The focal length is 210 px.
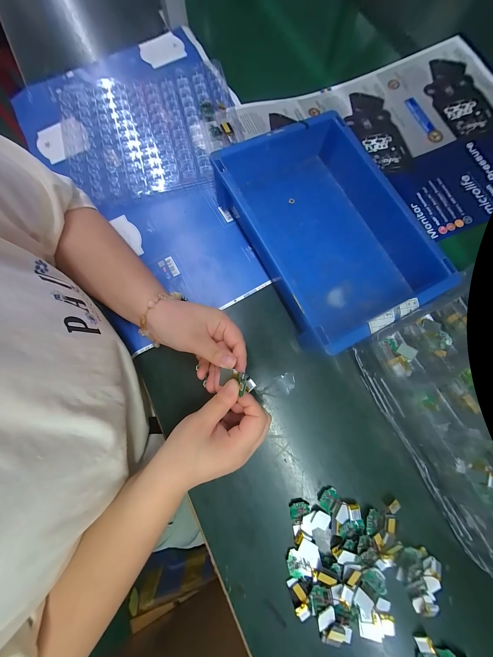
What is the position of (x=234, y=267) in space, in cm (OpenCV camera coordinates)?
(-1.9, -9.4, 31.8)

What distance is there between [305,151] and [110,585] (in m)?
0.586

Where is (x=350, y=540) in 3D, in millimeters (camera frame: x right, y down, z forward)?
(123, 251, 245)

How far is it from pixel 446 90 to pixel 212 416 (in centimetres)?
74.9

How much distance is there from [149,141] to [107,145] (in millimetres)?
73

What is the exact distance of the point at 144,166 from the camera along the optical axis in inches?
13.62

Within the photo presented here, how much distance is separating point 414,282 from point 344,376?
17.3 centimetres

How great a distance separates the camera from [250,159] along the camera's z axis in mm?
297

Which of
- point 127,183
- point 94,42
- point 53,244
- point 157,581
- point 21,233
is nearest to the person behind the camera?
point 21,233

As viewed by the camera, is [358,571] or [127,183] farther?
[127,183]

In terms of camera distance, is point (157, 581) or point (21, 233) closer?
point (21, 233)

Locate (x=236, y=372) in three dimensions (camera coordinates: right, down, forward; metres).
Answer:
(-0.010, 0.047, 0.222)

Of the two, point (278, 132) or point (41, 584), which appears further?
point (278, 132)

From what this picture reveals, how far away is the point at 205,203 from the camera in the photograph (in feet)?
1.102

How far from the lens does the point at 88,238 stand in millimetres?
249

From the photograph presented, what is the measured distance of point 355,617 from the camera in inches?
9.22

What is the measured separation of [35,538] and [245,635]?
0.881ft

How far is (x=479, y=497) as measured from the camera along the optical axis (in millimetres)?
218

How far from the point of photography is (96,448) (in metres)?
0.179

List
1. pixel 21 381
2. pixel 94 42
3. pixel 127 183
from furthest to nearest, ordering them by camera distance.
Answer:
pixel 94 42
pixel 127 183
pixel 21 381

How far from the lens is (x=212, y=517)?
0.261 metres

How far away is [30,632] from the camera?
0.166 meters

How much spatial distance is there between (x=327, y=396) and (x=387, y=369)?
0.271ft
